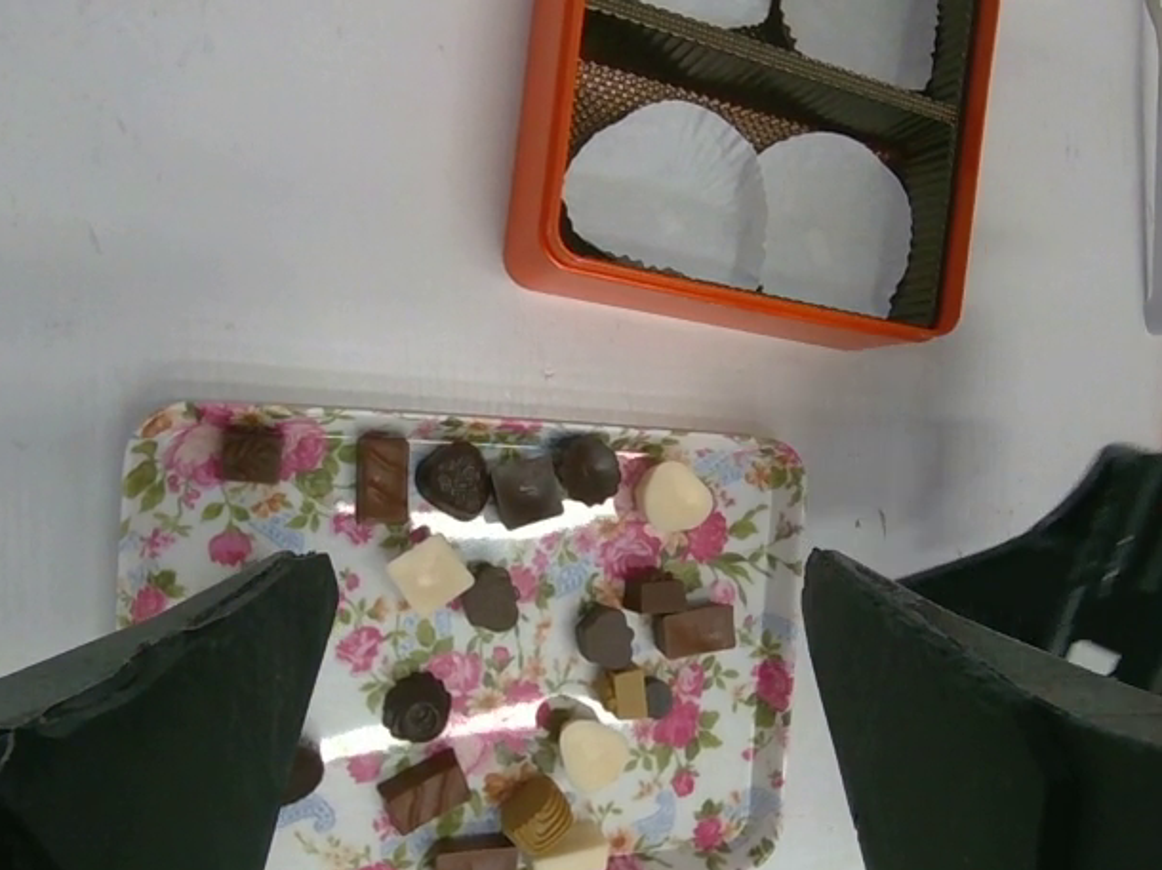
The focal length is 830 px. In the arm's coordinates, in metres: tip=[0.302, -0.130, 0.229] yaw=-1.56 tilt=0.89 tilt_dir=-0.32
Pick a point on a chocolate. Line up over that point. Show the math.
Chocolate: pixel (454, 476)
Where the gripper would land: (386, 486)
Error right in the image ~ 0.027 m
Error up in the image ~ 0.003 m
Image right, in the arm's axes = (cos(yaw), sin(yaw)) = (cos(-1.56), sin(-1.56)) = (0.011, -1.000)
Image up, in the arm's axes = (-sin(yaw), cos(yaw)) = (1.000, 0.011)
Move = error right * image right + error up * image up = 0.027 * (0.011, -1.000) + 0.003 * (1.000, 0.011) = (0.003, -0.027) m
Goal = tip + move = (0.302, -0.130) + (0.003, -0.027) = (0.305, -0.157) m
Distance to move = sqrt(0.003**2 + (-0.027)**2) = 0.027 m
Lined up already (within 0.02 m)? 0.027 >= 0.02, so no
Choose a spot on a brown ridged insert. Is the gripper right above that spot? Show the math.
Brown ridged insert: pixel (656, 58)
Where the gripper would land: (386, 486)
Error right in the image ~ 0.115 m
Error up in the image ~ 0.184 m
Image right, in the arm's axes = (cos(yaw), sin(yaw)) = (cos(-1.56), sin(-1.56)) = (0.011, -1.000)
Image up, in the arm's axes = (-sin(yaw), cos(yaw)) = (1.000, 0.011)
Move = error right * image right + error up * image up = 0.115 * (0.011, -1.000) + 0.184 * (1.000, 0.011) = (0.185, -0.113) m
Goal = tip + move = (0.302, -0.130) + (0.185, -0.113) = (0.487, -0.243) m
Distance to move = sqrt(0.185**2 + (-0.113)**2) = 0.217 m
Lined up (within 0.02 m)? 0.217 >= 0.02, so no
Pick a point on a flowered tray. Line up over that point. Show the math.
Flowered tray: pixel (690, 813)
Where the gripper would land: (386, 486)
Error right in the image ~ 0.146 m
Error up in the image ~ -0.167 m
Image right, in the arm's axes = (cos(yaw), sin(yaw)) = (cos(-1.56), sin(-1.56)) = (0.011, -1.000)
Image up, in the arm's axes = (-sin(yaw), cos(yaw)) = (1.000, 0.011)
Move = error right * image right + error up * image up = 0.146 * (0.011, -1.000) + (-0.167) * (1.000, 0.011) = (-0.165, -0.148) m
Goal = tip + move = (0.302, -0.130) + (-0.165, -0.148) = (0.137, -0.278) m
Distance to move = sqrt((-0.165)**2 + (-0.148)**2) = 0.222 m
Lined up already (within 0.02 m)? 0.222 >= 0.02, so no
